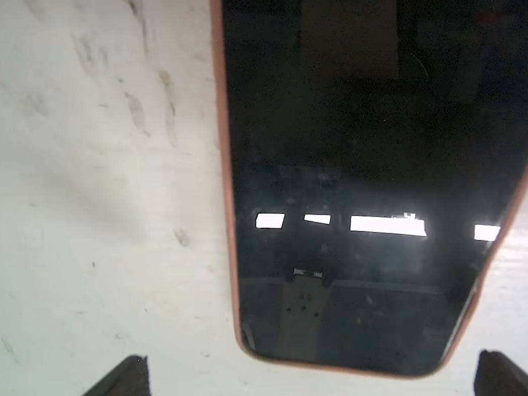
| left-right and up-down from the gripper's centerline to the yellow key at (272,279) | not in frame |
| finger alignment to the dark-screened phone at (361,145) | 0.5 inches right, then 2.3 inches up |
